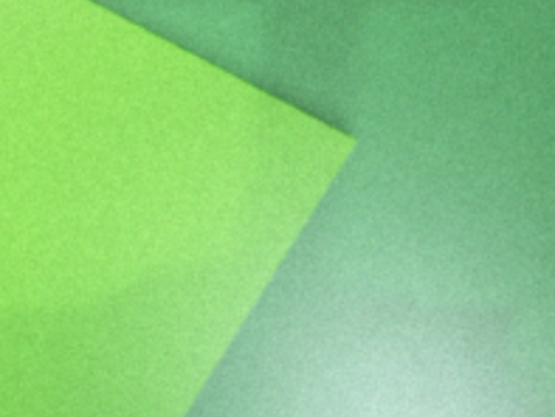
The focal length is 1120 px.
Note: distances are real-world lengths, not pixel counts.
What's the as-the-crow-flies distance from pixel (412,102) to pixel (533,347)? Answer: The distance from pixel (412,102) to pixel (533,347) is 5.2 centimetres.
Give me the range from the camera to pixel (432,198). Answer: Looking through the camera, pixel (432,198) is about 19.8 centimetres away.
Kindly provide the distance between pixel (176,100) and pixel (359,170). Answer: Pixel (176,100) and pixel (359,170) are 3.4 centimetres apart.
Estimate the distance between the camera and pixel (412,102). Answer: The camera depth at pixel (412,102) is 19.1 centimetres.
depth of pixel (176,100) Answer: Looking through the camera, pixel (176,100) is about 18.3 centimetres away.
please estimate depth for pixel (254,347) Answer: The distance from the camera to pixel (254,347) is 20.5 centimetres.
